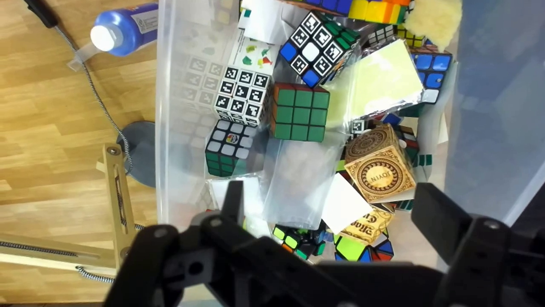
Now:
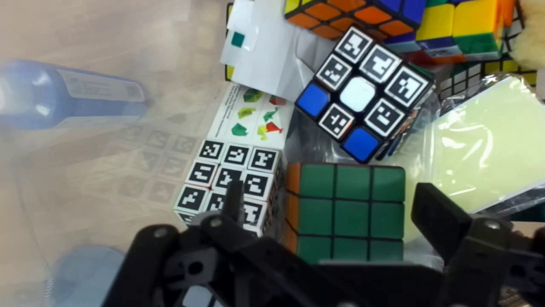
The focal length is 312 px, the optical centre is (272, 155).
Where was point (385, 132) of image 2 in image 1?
[322, 73]
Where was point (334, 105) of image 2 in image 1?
[298, 56]
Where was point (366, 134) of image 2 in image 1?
[313, 73]
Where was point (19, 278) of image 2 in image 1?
[97, 141]
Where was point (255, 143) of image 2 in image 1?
[256, 70]
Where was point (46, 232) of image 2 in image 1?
[111, 112]
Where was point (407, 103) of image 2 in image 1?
[333, 60]
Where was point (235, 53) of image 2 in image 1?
[246, 21]
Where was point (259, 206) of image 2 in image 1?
[258, 107]
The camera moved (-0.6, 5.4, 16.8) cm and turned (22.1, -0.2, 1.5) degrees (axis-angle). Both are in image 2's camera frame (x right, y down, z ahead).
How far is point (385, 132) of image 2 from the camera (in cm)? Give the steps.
In image 1: (322, 73)
Lens distortion: small
Without the rotation = (322, 73) rotated by (-22.1, 0.2, -1.5) degrees = (321, 194)
Shift in x = 321 - 385 = -64 px
Pixels from centre = 321 - 272 = 49 px
Depth = (focal length × move right - pixels from centre × move ahead) / shift = (312 × (-0.6) - 49 × 16.8) / (-64) = (-187.2 - 823.2) / (-64) = -1010.4 / (-64) = 15.8 cm
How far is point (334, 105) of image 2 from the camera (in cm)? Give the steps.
In image 1: (298, 56)
Lens distortion: small
Without the rotation = (298, 56) rotated by (-22.1, 0.2, -1.5) degrees = (297, 179)
Shift in y = 179 - 105 = 74 px
Pixels from centre = 179 - 155 = 24 px
Depth = (focal length × move down - pixels from centre × move ahead) / shift = (312 × 5.4 - 24 × 16.8) / 74 = (1684.8 - 403.2) / 74 = 1281.6 / 74 = 17.3 cm
